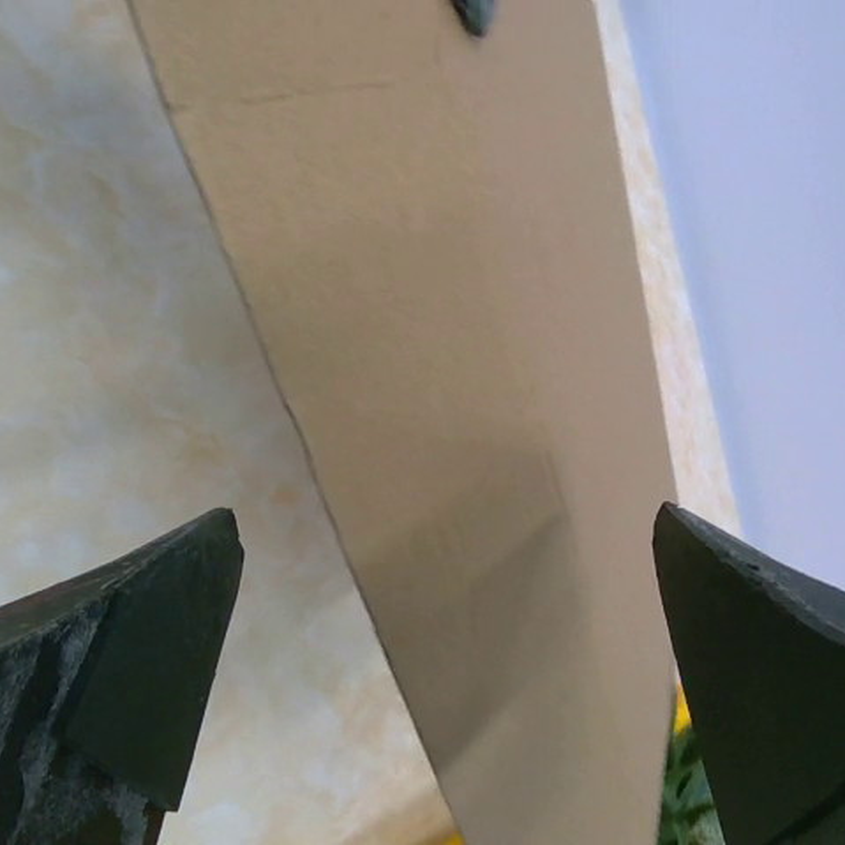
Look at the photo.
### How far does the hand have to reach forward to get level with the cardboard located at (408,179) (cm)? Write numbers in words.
four centimetres

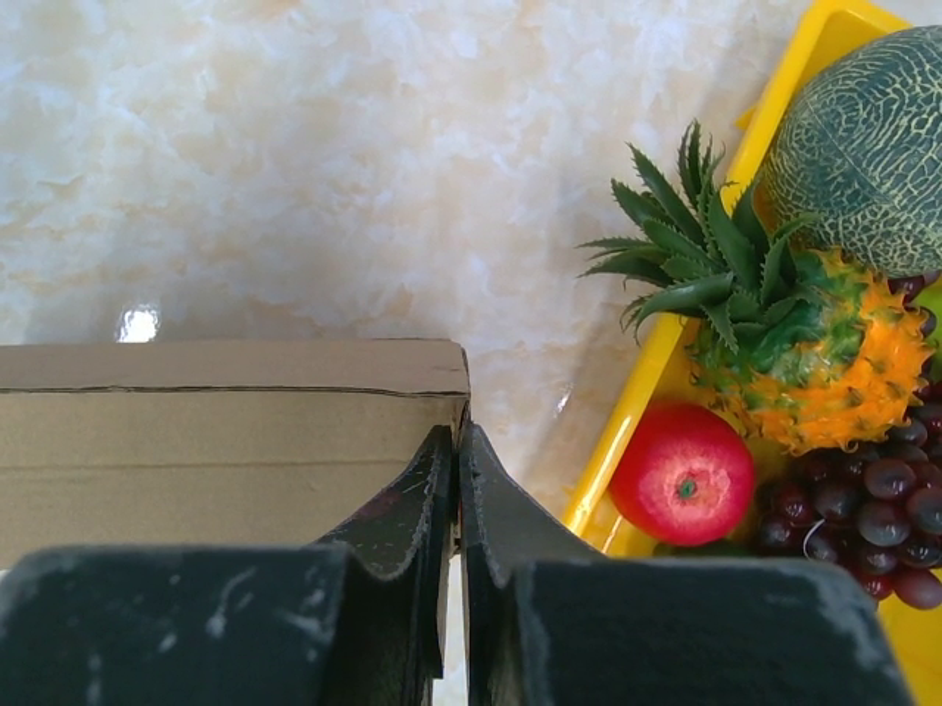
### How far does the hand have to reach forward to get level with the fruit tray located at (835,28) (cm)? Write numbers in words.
twenty-five centimetres

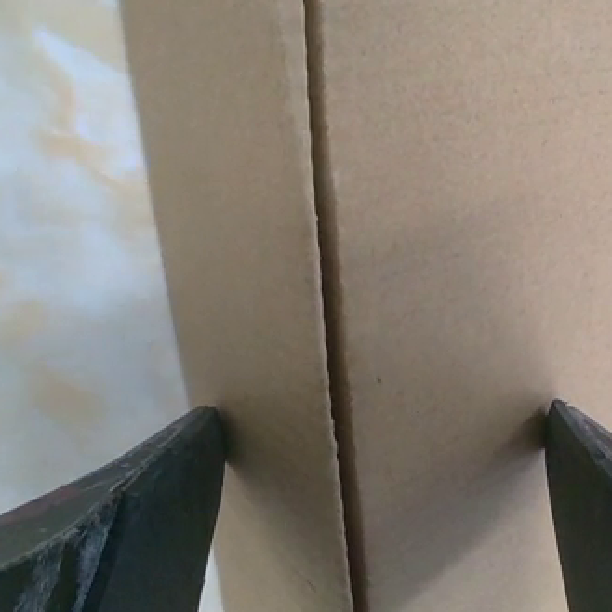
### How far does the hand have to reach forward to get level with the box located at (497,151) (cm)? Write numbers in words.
two centimetres

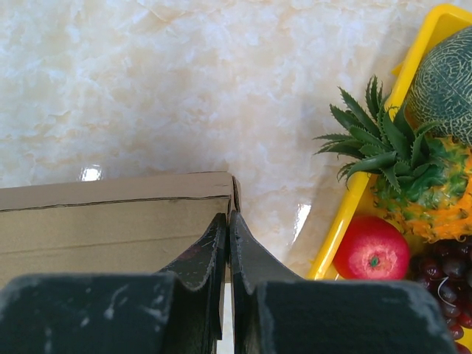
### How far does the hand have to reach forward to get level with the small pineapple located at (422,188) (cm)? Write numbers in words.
seven centimetres

